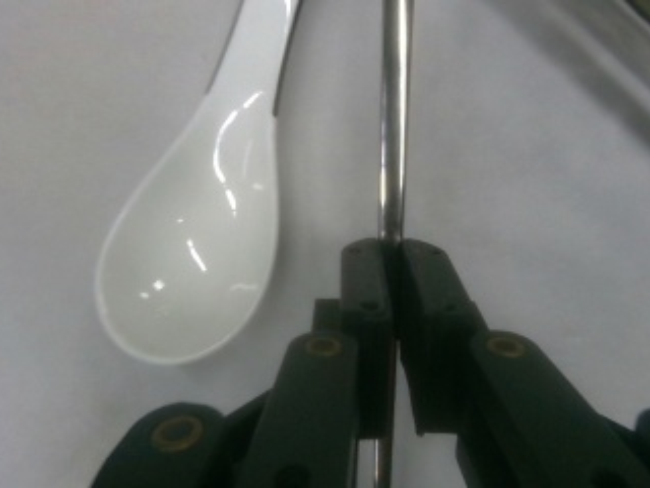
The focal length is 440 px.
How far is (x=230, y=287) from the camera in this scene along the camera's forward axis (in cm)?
11.2

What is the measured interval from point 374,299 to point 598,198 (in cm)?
8.5

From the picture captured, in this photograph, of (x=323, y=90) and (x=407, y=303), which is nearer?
(x=407, y=303)

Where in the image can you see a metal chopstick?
(388,123)

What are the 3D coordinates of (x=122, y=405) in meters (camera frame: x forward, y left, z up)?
(0.138, 0.061, -0.049)

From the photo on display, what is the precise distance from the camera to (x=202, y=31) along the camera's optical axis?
0.411ft

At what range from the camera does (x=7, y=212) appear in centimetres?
13.6

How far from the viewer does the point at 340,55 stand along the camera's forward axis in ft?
0.401

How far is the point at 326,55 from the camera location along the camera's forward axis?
12.3 centimetres

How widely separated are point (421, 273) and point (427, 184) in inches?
1.94

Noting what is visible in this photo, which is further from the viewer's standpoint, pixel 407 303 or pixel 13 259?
pixel 13 259

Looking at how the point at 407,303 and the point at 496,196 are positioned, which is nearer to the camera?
the point at 407,303

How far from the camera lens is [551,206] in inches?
4.74

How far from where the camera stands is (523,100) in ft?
0.389

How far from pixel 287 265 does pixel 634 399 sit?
0.356 feet

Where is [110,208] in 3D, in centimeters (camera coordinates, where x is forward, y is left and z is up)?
(13.3, 6.2, 1.0)

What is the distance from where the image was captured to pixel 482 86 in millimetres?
119

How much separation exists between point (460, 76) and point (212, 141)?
0.069 meters
